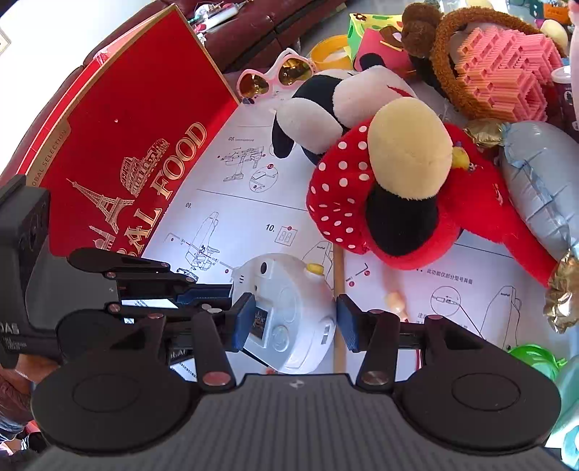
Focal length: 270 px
Operator: Between the surface at (181, 121) and the surface at (199, 144), how far is it? [m]
Robot: Somewhere around 0.048 m.
Operator: For this image, determine the depth of the surface at (347, 261). [m]
Robot: Around 0.205 m.
Operator: Is the surface at (97, 308) or is the surface at (90, 76) the farther one from the camera?
Robot: The surface at (90, 76) is the farther one.
